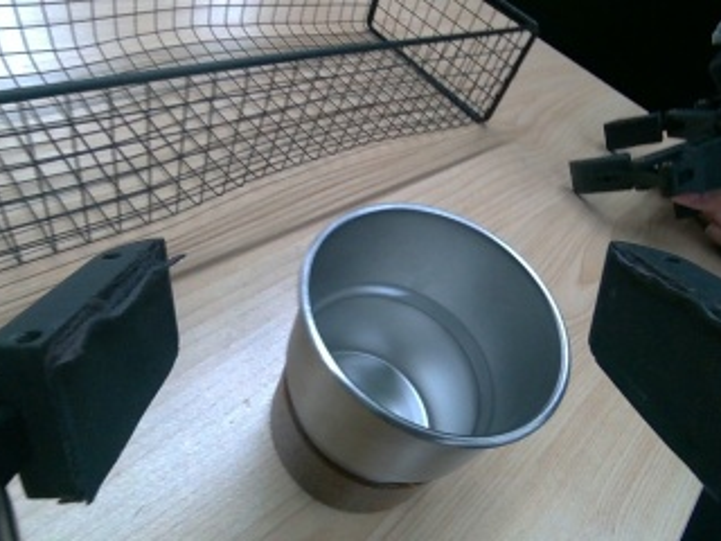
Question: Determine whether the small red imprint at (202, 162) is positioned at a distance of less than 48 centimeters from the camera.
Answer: Not in the image.

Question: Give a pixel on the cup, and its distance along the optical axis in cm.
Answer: (429, 348), 20 centimeters

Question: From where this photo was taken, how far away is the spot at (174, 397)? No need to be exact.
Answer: Approximately 18 centimeters.

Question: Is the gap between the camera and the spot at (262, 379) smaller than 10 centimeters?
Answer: Nope.

